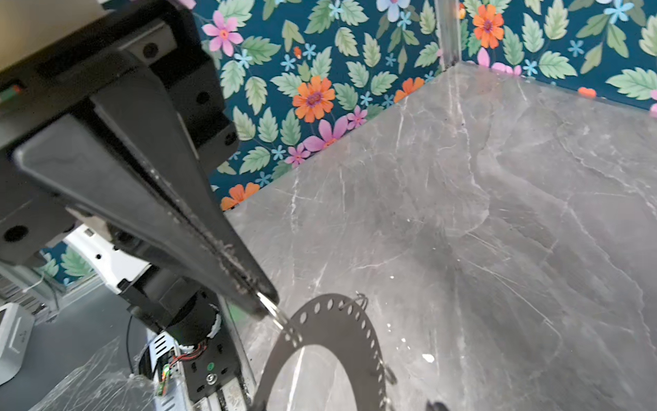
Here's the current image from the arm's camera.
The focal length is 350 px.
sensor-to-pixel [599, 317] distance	14.2 inches
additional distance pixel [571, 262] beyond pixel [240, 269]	12.0 inches
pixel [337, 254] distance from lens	21.6 inches
